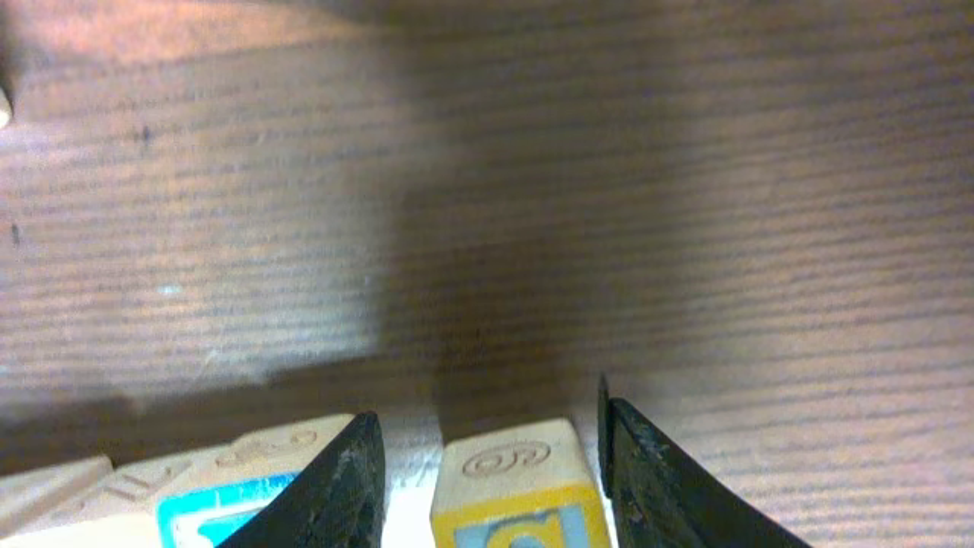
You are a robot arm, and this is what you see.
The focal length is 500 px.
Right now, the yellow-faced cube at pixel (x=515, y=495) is 0.016 m from the gripper tips.
